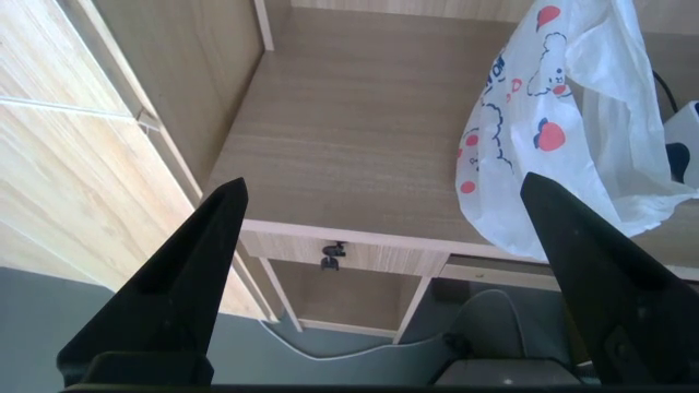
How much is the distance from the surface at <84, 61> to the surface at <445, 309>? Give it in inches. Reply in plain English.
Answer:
The 3D distance between the surface at <84, 61> and the surface at <445, 309> comes to 40.4 inches.
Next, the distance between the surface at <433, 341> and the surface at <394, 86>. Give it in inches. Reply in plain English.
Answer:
The 3D distance between the surface at <433, 341> and the surface at <394, 86> comes to 29.9 inches.
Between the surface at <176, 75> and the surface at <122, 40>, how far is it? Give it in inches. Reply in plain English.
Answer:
As the crow flies, the surface at <122, 40> to the surface at <176, 75> is 3.2 inches.
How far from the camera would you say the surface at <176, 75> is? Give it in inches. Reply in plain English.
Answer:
The photo places the surface at <176, 75> at a depth of 16.0 inches.
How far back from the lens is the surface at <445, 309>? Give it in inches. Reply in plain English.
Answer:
The camera is separated from the surface at <445, 309> by 42.7 inches.
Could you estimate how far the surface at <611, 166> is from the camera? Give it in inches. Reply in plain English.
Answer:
The estimated depth of the surface at <611, 166> from the camera is 18.0 inches.
